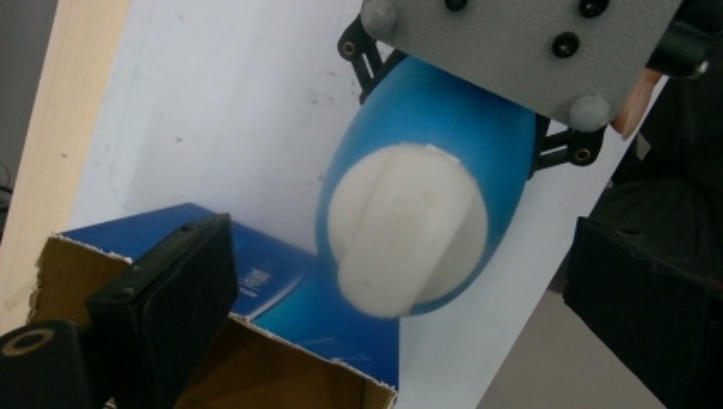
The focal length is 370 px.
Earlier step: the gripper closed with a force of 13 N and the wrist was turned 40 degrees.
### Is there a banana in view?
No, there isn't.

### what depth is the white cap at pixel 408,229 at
6.5 cm.

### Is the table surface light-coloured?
Yes, the table surface is mostly white.

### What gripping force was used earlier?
The gripper closed with a force of 13 N.

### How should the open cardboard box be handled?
Grip it gently by a side wall so the thin cardboard doesn't crush.

